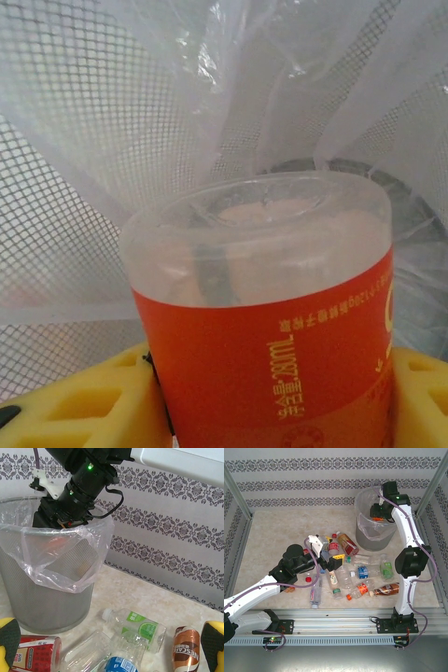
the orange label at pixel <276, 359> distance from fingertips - 0.034 m.
